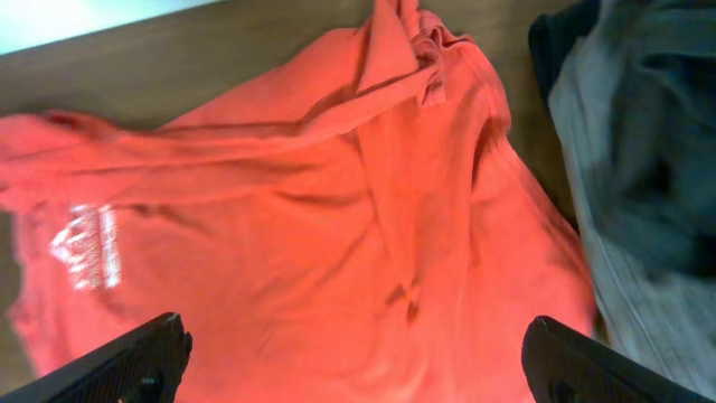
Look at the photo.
(1) How far are the tips of the gripper jaws from the grey garment @ (657, 302)?
Solution: 205 mm
(2) find the forward offset of the T-shirt @ (327, 217) from the fingertips along the gripper's pointing direction
Solution: 233 mm
(3) To center the gripper on the T-shirt @ (327, 217), go left or right?
Solution: left
